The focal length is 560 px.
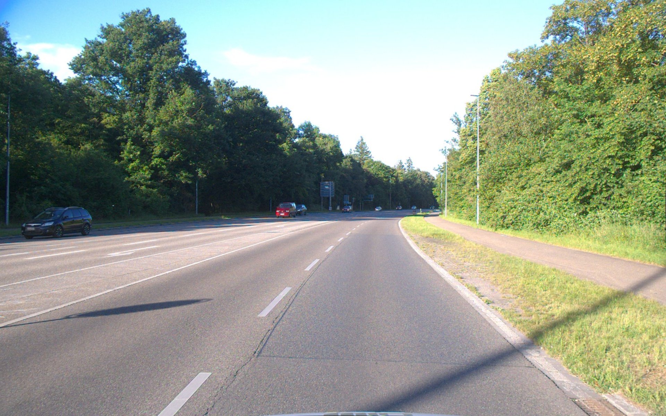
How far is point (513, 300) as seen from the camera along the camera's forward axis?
1005 centimetres

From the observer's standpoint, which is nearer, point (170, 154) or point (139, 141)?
point (139, 141)

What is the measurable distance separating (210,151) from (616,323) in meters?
59.8

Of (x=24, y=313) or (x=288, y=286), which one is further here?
(x=288, y=286)

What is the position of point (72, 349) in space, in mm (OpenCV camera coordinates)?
(-2913, 1514, 6127)

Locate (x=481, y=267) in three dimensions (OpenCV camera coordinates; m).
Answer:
(4.07, 1.69, 15.89)

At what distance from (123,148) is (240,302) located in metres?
55.5

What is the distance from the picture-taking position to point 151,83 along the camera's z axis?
6029 centimetres

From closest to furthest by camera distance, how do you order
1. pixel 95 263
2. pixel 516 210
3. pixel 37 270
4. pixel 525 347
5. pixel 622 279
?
pixel 525 347 → pixel 622 279 → pixel 37 270 → pixel 95 263 → pixel 516 210

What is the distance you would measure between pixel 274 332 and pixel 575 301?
17.9ft

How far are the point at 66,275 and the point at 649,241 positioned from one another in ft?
55.4

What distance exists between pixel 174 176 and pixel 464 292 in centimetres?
5665

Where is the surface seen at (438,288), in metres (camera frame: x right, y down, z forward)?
(2.03, 1.61, 11.32)

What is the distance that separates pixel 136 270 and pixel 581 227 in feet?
61.2

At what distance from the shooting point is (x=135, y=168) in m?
60.8

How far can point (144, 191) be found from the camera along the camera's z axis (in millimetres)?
59067

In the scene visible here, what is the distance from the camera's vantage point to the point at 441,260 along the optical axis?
17.7 m

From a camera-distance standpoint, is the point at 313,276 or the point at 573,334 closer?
the point at 573,334

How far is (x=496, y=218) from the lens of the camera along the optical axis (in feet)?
121

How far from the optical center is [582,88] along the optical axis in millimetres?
27306

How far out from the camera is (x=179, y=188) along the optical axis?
213 ft

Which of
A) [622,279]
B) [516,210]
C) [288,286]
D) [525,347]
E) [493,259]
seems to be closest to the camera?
[525,347]

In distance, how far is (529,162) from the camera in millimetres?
36980
